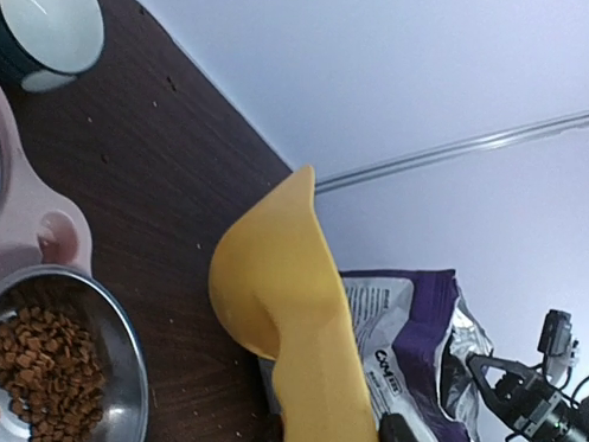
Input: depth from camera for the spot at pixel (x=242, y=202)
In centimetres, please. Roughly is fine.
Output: 63cm
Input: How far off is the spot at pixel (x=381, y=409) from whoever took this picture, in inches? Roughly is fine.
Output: 13in
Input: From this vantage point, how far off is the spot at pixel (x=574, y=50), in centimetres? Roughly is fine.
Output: 65cm
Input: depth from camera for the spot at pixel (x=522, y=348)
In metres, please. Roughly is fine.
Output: 0.78m
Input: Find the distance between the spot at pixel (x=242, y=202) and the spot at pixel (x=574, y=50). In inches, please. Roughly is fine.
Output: 30in
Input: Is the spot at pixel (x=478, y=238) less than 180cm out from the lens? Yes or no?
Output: Yes
